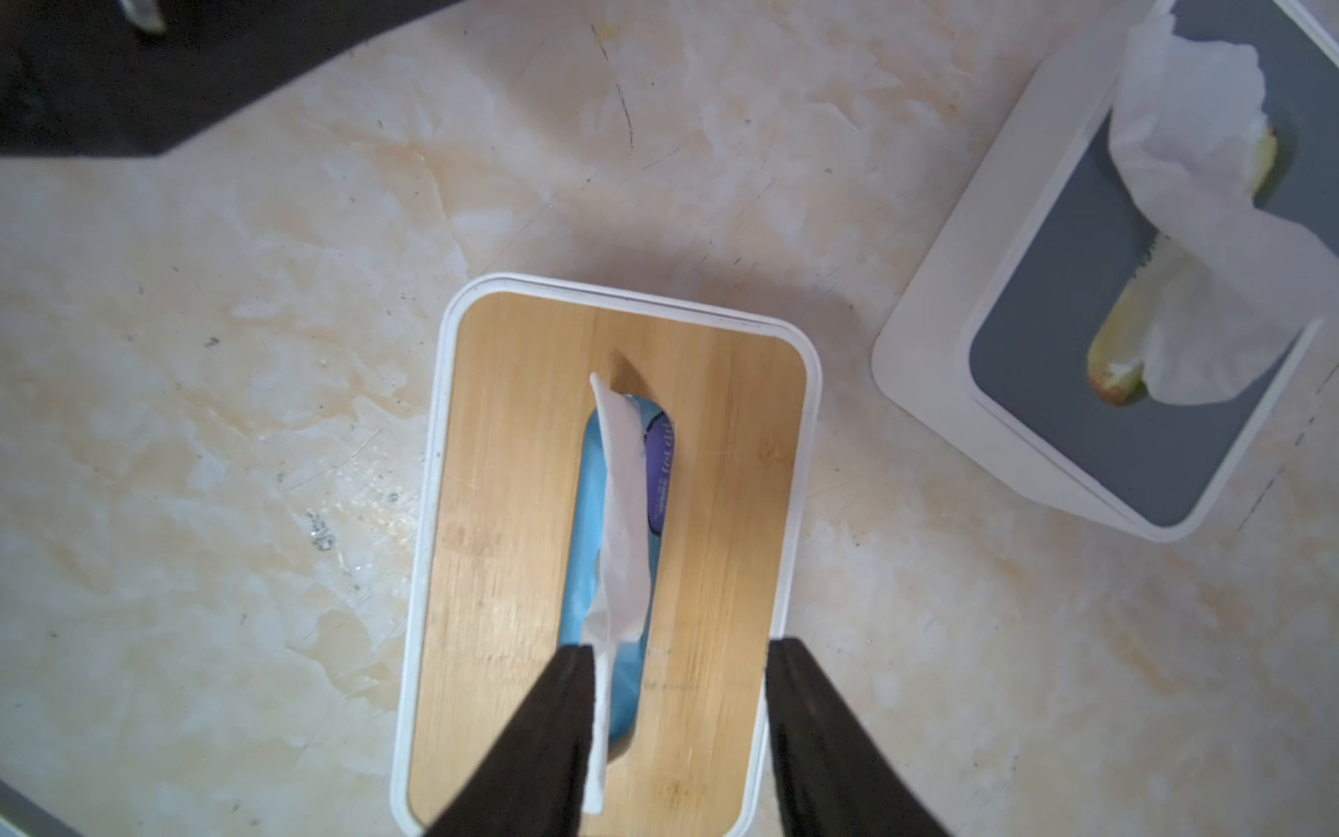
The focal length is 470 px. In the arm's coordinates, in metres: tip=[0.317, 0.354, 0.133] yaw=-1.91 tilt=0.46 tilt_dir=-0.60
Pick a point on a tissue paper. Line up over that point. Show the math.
Tissue paper: pixel (616, 620)
Going straight down, the gripper lands at: (652, 575)
Gap right in the image: about -0.012 m
Gap up in the image: about -0.009 m
Image right, in the arm's axes = (cos(yaw), sin(yaw)) = (cos(-1.91), sin(-1.91)) = (-0.333, -0.943)
Image up, in the arm's axes = (-sin(yaw), cos(yaw)) = (0.943, -0.333)
Move = gap right * image right + gap up * image up = -0.012 * (-0.333, -0.943) + (-0.009) * (0.943, -0.333) = (-0.004, 0.014) m
Goal = tip + move = (0.317, 0.354) + (-0.004, 0.014) = (0.313, 0.368) m
Distance to move = sqrt((-0.004)^2 + 0.014^2) = 0.015 m
Lined up before the move (within 0.02 m)? 0.015 < 0.02, so yes
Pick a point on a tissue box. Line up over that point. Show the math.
Tissue box: pixel (1039, 248)
Going straight down, the gripper lands at: (652, 575)
Gap right in the image: about 0.135 m
Gap up in the image: about 0.105 m
Image right, in the arm's axes = (cos(yaw), sin(yaw)) = (cos(-1.91), sin(-1.91)) = (-0.333, -0.943)
Image up, in the arm's axes = (-sin(yaw), cos(yaw)) = (0.943, -0.333)
Move = gap right * image right + gap up * image up = 0.135 * (-0.333, -0.943) + 0.105 * (0.943, -0.333) = (0.054, -0.162) m
Goal = tip + move = (0.317, 0.354) + (0.054, -0.162) = (0.371, 0.192) m
Distance to move = sqrt(0.054^2 + (-0.162)^2) = 0.171 m
Lined up before the move (within 0.02 m)? 0.171 >= 0.02, so no
